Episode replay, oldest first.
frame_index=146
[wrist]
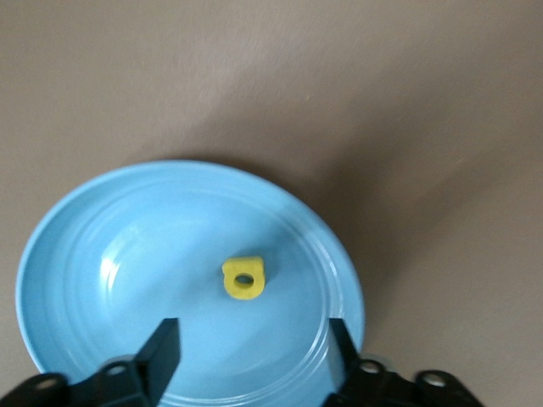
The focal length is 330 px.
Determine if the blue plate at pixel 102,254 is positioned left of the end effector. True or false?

true

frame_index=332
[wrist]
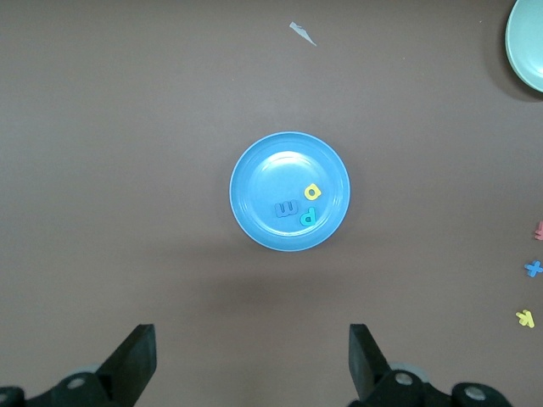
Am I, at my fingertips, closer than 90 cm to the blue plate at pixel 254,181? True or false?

true

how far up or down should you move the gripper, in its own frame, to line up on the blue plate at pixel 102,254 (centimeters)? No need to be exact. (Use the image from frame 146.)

up: 3 cm

